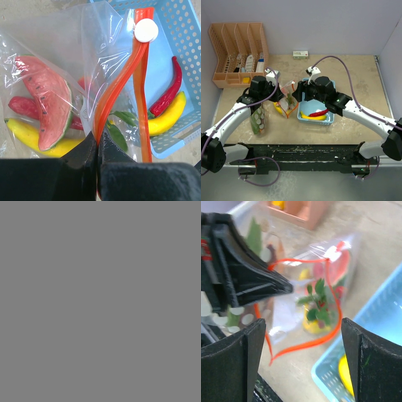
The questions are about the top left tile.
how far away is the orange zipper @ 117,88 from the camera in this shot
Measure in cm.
About 11.1 cm from the camera.

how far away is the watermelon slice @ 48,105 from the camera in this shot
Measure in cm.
About 23.6 cm from the camera.

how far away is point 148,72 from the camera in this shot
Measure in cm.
About 36.0 cm from the camera.

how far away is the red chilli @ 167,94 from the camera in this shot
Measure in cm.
About 33.7 cm from the camera.

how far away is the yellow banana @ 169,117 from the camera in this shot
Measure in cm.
About 32.0 cm from the camera.

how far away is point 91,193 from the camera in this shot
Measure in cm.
About 6.1 cm from the camera.

